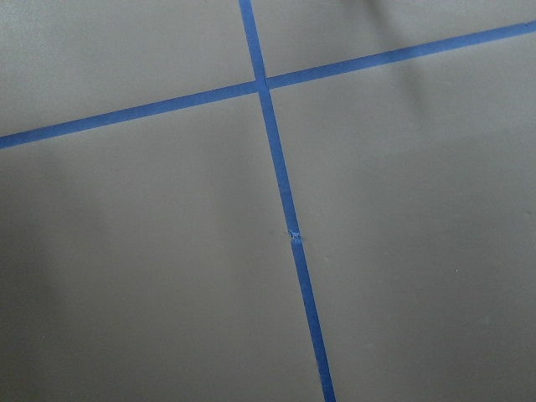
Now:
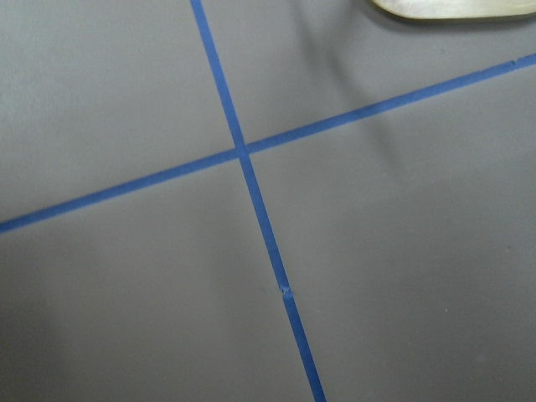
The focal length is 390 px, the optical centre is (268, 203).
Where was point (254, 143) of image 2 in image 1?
[276, 77]
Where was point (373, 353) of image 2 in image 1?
[377, 306]
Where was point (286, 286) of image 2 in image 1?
[296, 231]
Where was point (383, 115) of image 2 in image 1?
[417, 61]
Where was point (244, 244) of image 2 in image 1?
[255, 185]
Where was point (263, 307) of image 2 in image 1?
[270, 251]
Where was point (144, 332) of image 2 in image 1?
[144, 266]
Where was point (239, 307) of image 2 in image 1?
[245, 249]
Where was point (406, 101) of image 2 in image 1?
[443, 48]
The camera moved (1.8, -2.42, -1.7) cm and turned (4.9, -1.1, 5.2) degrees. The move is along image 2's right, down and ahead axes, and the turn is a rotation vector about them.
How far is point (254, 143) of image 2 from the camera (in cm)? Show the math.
Match in image 1: (276, 77)
Lens distortion: small
Without the rotation = (276, 77) rotated by (-4.9, 1.1, -5.2) degrees = (274, 112)
Parallax in y = 112 − 143 = -31 px
Pixels from centre = 112 − 203 = -91 px
Depth = (focal length × move down − pixels from centre × move ahead) ÷ parallax = (390 × (-2.42) − (-91) × (-1.7)) ÷ (-31) = (-943.8 − 154.7) ÷ (-31) = -1098.5 ÷ (-31) = 35.4 cm
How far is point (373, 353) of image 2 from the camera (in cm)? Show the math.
Match in image 1: (377, 306)
Lens distortion: small
Without the rotation = (377, 306) rotated by (-4.9, 1.1, -5.2) degrees = (399, 332)
Parallax in x = 399 − 373 = 26 px
Pixels from centre = 399 − 268 = 131 px
Depth = (focal length × move right − pixels from centre × move ahead) ÷ parallax = (390 × 1.8 − 131 × (-1.7)) ÷ 26 = (702 − (-222.7)) ÷ 26 = 924.7 ÷ 26 = 35.6 cm
